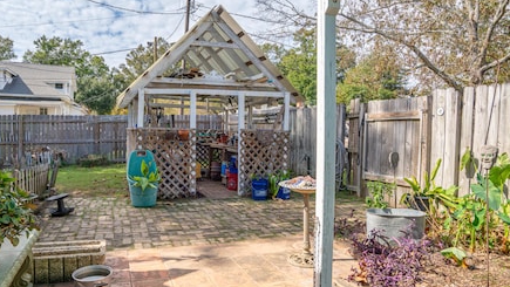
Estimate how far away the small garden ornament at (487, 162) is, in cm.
356.2
